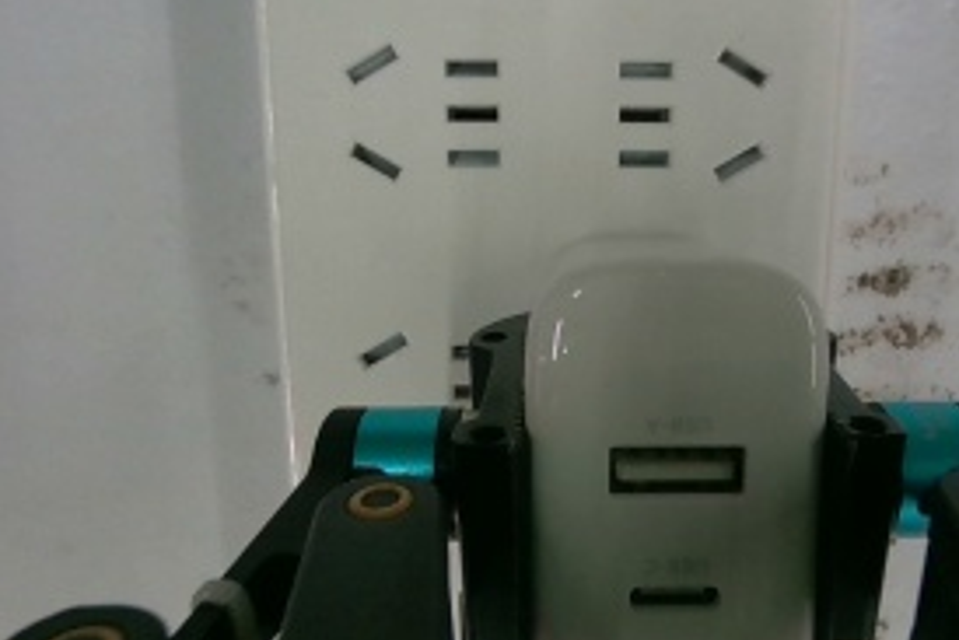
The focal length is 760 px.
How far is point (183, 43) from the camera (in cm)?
13.2
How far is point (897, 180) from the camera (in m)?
0.143
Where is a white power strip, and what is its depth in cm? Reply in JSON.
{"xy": [554, 138], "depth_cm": 11.2}
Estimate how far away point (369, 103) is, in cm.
11.0
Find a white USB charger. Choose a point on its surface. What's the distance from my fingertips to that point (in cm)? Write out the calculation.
Where the fingertips would meet: at (626, 375), depth: about 11.2 cm
White USB charger: at (673, 491), depth: about 8.1 cm
Forward = object depth - fingertip depth = 8.1 - 11.2 = -3.1 cm
Right of the fingertips: about 0.3 cm
Down from the fingertips: about 1.0 cm
Distance = sqrt(forward^2 + right^2 + down^2) = sqrt((-3.1)^2 + 0.3^2 + 1.0^2) = 3.3 cm
